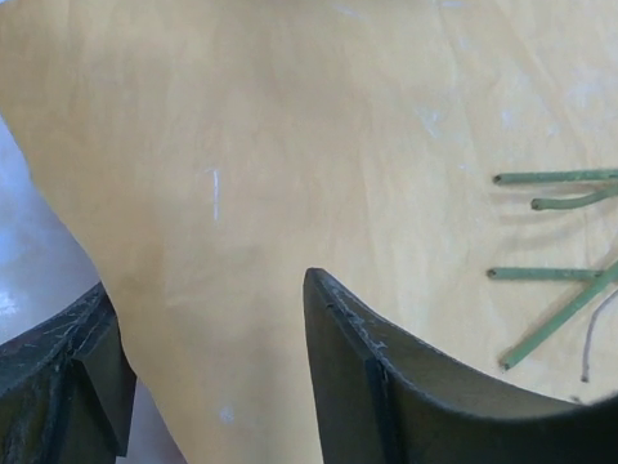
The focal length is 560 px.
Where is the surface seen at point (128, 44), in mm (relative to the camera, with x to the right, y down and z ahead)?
(-63, -65, 185)

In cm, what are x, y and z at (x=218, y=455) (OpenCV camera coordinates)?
(-2.9, 6.9, 17.4)

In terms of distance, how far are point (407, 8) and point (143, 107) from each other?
14.4cm

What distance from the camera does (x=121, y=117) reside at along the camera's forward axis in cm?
17.8

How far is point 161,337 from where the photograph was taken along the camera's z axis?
172mm

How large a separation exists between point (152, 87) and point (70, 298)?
0.254 feet

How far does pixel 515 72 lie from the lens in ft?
0.98

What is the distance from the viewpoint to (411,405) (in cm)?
7.0

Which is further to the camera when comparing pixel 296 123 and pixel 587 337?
pixel 587 337

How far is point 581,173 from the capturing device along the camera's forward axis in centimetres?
30.4

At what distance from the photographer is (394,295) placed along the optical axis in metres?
0.23

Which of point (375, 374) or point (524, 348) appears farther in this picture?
point (524, 348)

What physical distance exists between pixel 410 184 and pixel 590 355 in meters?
0.12

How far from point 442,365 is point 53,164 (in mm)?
130

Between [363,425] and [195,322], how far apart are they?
10.1 centimetres

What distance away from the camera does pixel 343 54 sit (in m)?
0.24

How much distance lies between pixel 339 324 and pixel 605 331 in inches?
9.02

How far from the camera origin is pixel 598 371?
279 millimetres

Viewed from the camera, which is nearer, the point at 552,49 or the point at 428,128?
the point at 428,128

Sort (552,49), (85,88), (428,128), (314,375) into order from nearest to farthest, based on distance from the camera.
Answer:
1. (314,375)
2. (85,88)
3. (428,128)
4. (552,49)

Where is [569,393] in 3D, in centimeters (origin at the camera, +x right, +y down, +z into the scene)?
(11.4, 7.1, 26.6)

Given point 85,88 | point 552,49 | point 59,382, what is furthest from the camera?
point 552,49

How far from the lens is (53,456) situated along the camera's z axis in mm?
73
